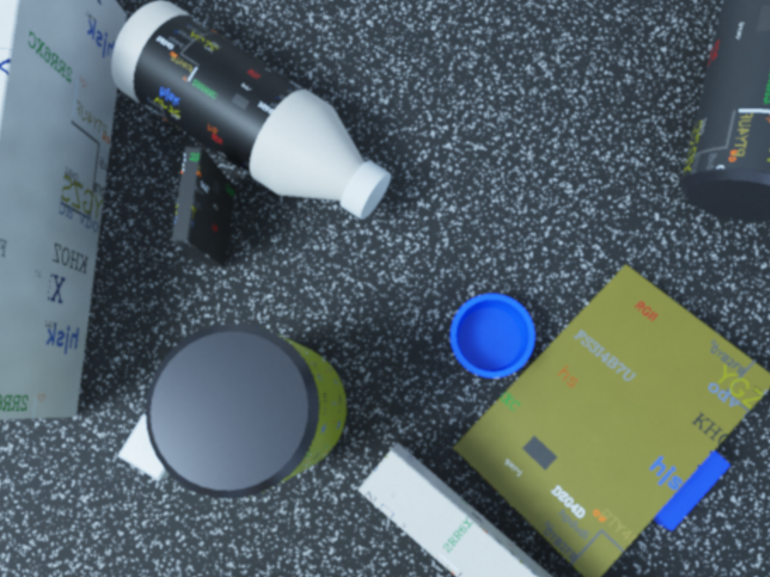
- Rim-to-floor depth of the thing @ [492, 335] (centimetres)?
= 1.8
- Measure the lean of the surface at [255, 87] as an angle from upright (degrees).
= 74
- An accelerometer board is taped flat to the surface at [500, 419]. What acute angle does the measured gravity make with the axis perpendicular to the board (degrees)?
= 15
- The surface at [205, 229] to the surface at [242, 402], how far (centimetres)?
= 12.2
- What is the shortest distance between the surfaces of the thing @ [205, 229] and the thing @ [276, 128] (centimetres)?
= 0.7
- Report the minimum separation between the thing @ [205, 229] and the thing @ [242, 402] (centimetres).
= 5.4
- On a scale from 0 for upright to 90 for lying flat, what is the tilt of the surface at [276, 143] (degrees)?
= 67
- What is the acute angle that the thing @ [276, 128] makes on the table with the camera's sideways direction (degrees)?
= 34
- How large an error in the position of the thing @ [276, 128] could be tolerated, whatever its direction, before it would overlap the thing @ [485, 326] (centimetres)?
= 7.5
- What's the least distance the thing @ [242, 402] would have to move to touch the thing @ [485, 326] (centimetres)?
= 6.6
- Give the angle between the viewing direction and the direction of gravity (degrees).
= 10
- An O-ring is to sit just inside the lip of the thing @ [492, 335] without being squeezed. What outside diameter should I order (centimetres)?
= 4.1
